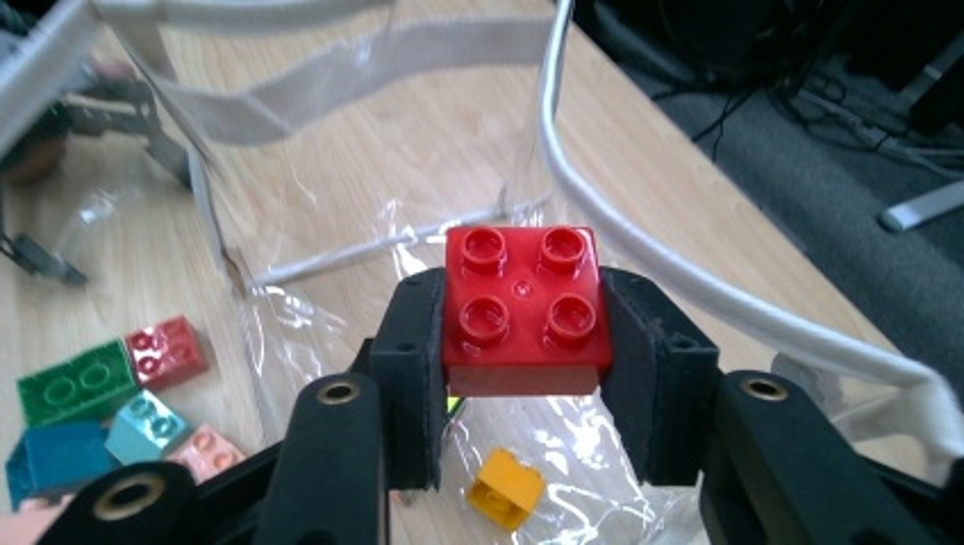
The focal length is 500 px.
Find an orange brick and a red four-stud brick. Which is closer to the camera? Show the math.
Orange brick: pixel (508, 484), depth ~ 24.2 cm
Red four-stud brick: pixel (521, 307), depth ~ 9.7 cm
Compare the depths: 9.7 < 24.2
Closer: red four-stud brick
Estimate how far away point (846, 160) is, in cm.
152.8
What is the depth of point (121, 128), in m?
0.32
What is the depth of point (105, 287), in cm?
31.0
